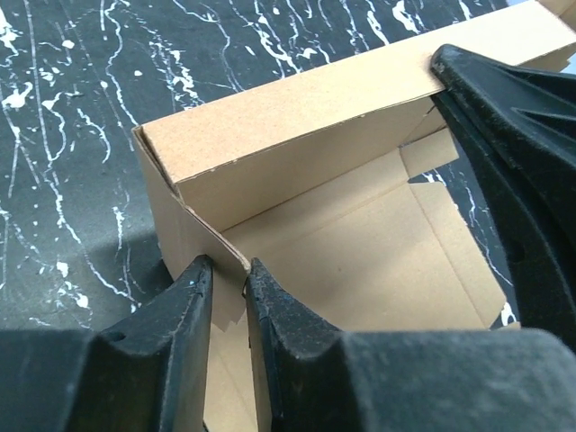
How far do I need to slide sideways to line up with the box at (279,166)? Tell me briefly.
Relative to the jaws, the side-to-side position of the box at (279,166) is 2.0 cm right.
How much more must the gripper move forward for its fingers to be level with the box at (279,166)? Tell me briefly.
The axial distance from the jaws to the box at (279,166) is 3.5 cm.
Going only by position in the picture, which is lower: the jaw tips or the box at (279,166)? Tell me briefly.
In the picture, the jaw tips appear lower than the box at (279,166).
